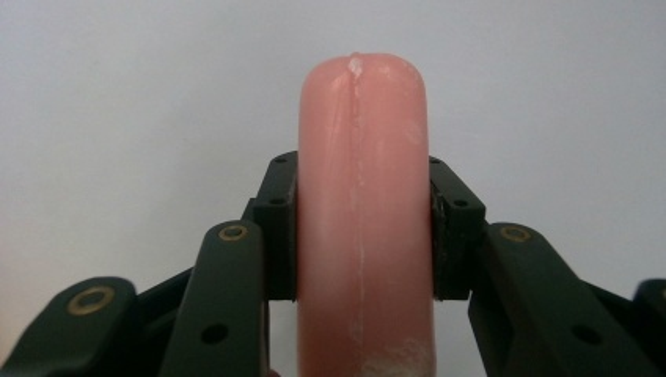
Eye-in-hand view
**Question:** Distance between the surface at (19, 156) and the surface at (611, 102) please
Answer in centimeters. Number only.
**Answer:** 29.2

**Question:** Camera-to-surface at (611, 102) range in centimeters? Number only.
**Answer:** 16.9

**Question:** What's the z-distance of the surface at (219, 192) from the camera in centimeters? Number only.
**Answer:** 16.0

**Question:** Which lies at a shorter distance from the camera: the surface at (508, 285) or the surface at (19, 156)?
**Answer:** surface at (508, 285)

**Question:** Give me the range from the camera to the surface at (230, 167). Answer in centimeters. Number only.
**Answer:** 16.3

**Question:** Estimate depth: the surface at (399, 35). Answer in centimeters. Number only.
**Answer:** 17.5

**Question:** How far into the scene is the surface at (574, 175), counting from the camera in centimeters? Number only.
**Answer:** 16.2

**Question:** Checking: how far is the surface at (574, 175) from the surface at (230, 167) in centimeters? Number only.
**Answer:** 16.5

